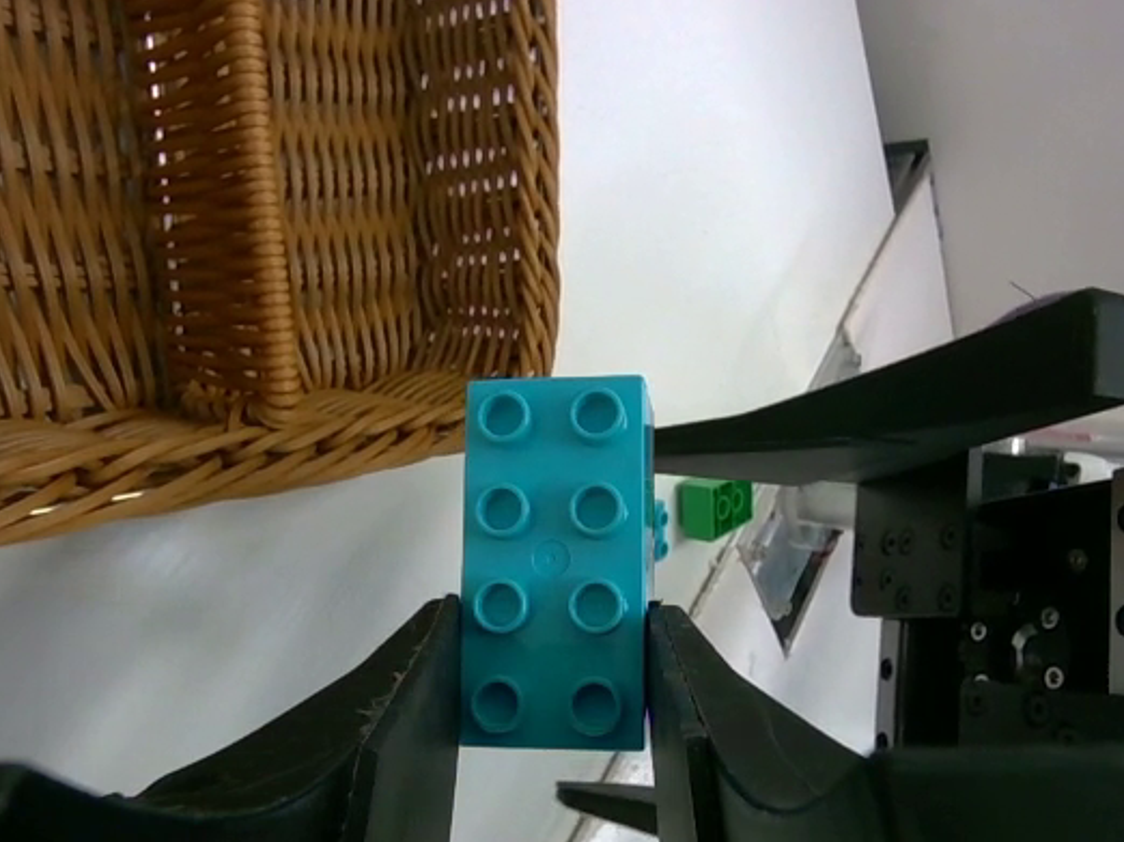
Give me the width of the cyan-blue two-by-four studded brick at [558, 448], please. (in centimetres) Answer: About 3.2 centimetres.
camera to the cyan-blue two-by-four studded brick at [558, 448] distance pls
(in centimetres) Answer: About 14.3 centimetres.
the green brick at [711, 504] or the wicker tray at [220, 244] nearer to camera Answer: The wicker tray.
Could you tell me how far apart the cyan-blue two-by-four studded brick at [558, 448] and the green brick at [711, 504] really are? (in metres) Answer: About 0.329 metres.
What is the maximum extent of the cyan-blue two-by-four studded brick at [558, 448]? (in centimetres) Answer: About 6.2 centimetres.
